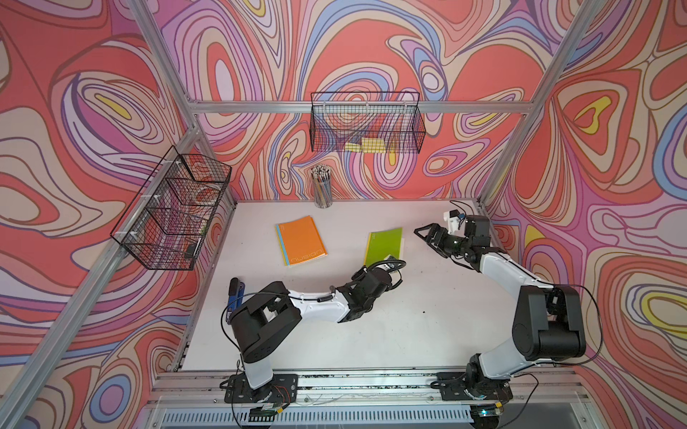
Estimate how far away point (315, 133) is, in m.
0.928
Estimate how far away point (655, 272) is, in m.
0.567
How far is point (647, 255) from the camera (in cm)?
58.1
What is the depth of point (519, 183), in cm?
103.8
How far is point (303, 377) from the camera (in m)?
0.780
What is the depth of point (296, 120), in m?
0.967
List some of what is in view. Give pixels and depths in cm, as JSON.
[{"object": "metal pen cup", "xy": [322, 181], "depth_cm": 109.0}, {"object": "yellow sticky notes", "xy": [374, 146], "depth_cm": 84.1}]
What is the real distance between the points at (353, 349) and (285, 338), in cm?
41.5
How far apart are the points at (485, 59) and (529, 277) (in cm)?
69.4
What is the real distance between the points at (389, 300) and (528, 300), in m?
0.501
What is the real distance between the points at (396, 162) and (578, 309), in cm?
80.2
